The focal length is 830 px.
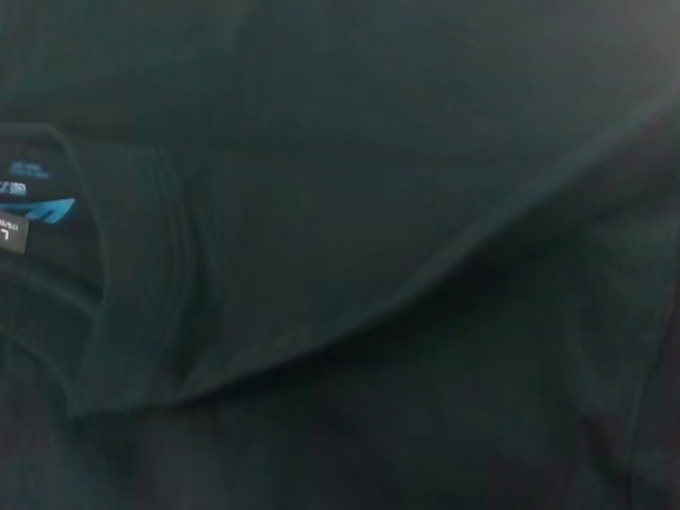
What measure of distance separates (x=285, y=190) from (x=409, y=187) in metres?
0.043

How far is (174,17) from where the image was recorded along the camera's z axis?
33.4 centimetres

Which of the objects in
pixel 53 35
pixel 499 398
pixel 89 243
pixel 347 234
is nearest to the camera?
pixel 499 398

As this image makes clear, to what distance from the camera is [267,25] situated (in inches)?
12.29

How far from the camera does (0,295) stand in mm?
305

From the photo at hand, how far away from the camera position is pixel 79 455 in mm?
264

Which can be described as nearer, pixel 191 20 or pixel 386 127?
pixel 386 127

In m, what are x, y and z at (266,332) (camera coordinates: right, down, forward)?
(-0.023, 0.024, 0.257)

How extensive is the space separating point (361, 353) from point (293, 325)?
24 mm

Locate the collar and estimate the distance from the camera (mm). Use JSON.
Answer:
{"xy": [134, 301], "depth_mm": 279}

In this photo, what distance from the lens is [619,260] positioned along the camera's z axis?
0.753 feet

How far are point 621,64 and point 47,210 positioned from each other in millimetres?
207

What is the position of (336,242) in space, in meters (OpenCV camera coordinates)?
(-0.001, -0.004, 0.261)

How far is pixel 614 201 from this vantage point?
0.235m

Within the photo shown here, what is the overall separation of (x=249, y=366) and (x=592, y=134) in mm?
121

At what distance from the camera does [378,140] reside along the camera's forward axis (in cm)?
27.2

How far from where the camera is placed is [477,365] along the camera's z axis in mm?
229

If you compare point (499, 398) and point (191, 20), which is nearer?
point (499, 398)
